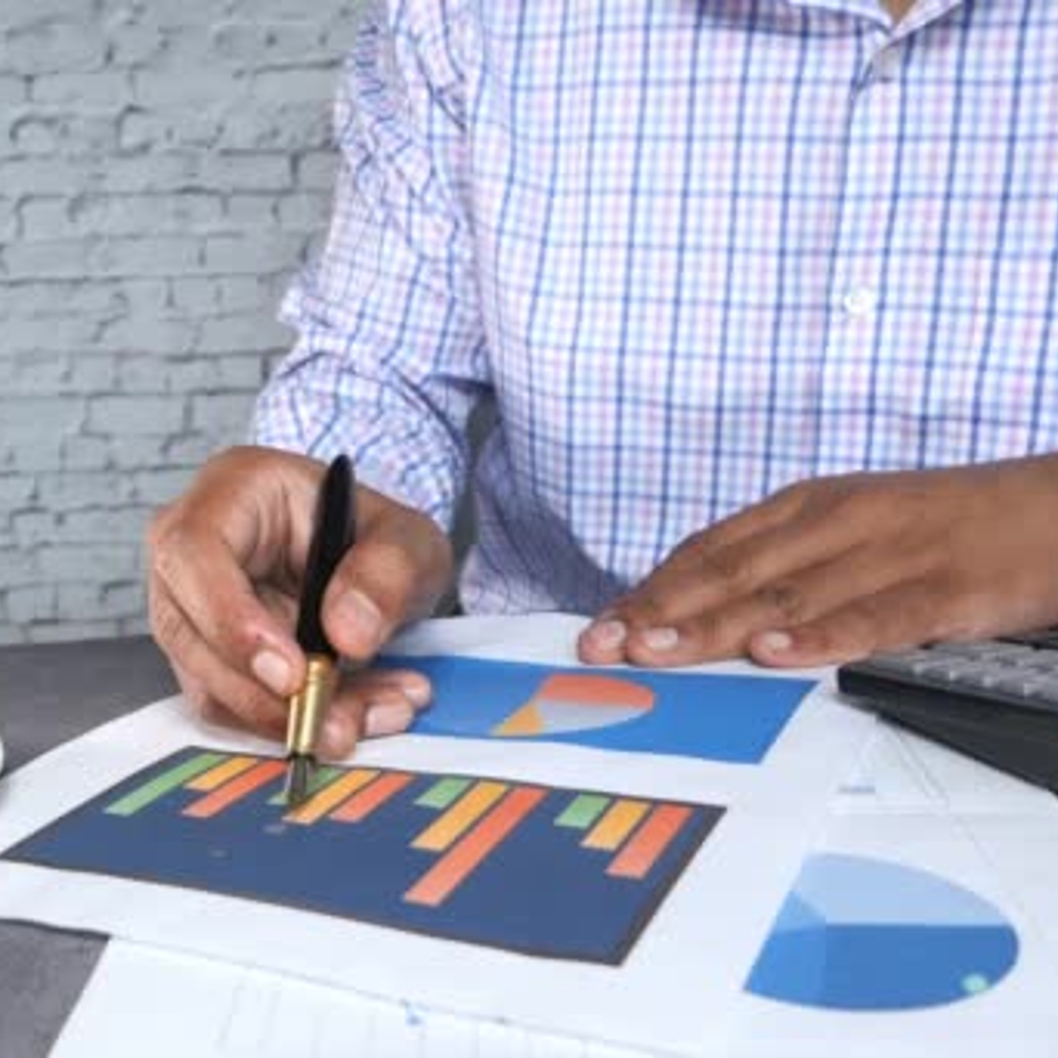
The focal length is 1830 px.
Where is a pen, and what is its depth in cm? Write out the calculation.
Location: (313, 629)
Endpoints: (295, 805), (341, 456)
Span in the image = √((341 - 295)² + (805 - 456)²) = 352 px
True span ≈ 10.9 cm
Depth = focal length × true span / span in the image = 1830 × 10.9 / 352 = 56.7 cm
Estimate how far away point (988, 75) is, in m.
0.699
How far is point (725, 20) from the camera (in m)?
0.747
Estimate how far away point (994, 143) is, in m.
0.704
